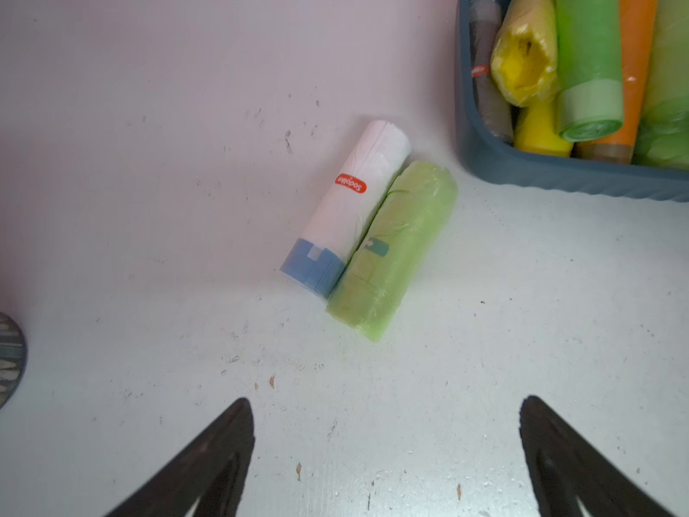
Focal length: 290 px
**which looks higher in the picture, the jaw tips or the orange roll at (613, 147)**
the orange roll at (613, 147)

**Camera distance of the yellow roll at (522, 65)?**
23.8 cm

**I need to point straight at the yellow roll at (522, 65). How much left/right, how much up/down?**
11.3 cm right and 10.6 cm up

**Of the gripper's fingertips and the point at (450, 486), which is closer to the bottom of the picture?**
the point at (450, 486)

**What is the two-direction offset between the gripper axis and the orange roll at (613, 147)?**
19.2 cm right and 5.0 cm up

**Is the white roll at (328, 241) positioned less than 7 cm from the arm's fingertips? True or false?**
false

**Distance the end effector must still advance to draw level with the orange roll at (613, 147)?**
19.2 cm

